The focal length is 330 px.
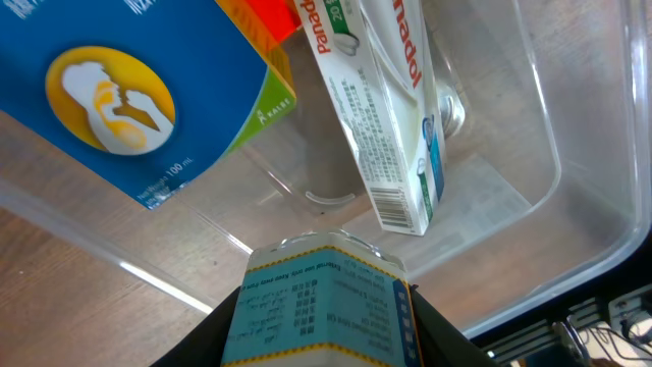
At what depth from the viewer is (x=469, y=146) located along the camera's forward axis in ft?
0.66

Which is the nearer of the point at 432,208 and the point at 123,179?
the point at 123,179

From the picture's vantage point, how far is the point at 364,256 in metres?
0.08

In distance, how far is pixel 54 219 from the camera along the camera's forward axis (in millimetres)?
191

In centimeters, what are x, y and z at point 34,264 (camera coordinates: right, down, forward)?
(-18.5, 5.1, 20.7)

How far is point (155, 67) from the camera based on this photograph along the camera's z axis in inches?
2.93

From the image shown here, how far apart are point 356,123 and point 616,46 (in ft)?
0.54

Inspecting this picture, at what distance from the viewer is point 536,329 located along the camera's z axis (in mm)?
312

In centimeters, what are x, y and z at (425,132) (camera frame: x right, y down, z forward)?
(4.3, -2.3, 14.5)

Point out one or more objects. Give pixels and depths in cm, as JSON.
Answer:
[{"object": "yellow circle", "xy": [123, 93], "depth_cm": 7.6}, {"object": "white Panadol box", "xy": [382, 122], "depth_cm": 12.4}]

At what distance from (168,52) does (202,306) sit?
0.742ft

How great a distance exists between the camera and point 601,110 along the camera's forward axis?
0.20 metres

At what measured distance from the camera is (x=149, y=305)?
0.24 m

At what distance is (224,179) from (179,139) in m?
0.11

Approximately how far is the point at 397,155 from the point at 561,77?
12.8 cm

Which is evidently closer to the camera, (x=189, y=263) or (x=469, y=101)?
(x=469, y=101)

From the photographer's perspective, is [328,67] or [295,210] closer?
[328,67]

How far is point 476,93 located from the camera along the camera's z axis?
0.601 ft
